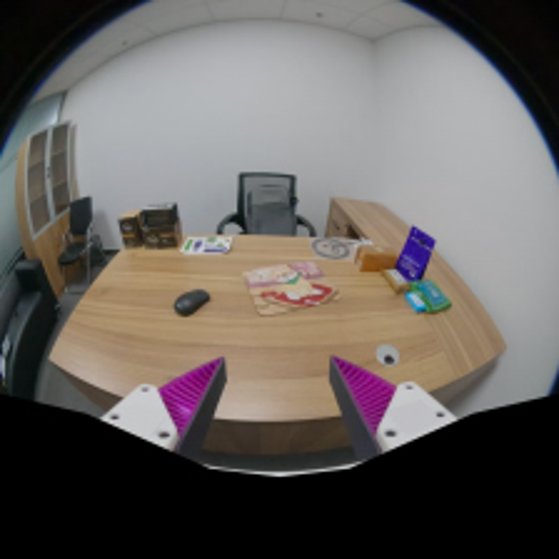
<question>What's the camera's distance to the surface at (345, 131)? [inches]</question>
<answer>Around 60.8 inches</answer>
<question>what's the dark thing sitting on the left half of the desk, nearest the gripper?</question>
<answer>a computer mouse</answer>
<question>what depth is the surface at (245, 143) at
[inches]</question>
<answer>Around 62.6 inches</answer>
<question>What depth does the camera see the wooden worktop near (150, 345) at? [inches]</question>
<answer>Around 17.1 inches</answer>
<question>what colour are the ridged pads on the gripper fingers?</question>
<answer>magenta</answer>
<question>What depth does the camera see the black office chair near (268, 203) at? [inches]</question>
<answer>Around 55.7 inches</answer>
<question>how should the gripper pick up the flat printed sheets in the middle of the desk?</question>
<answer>slide to the desk edge, then pinch gently</answer>
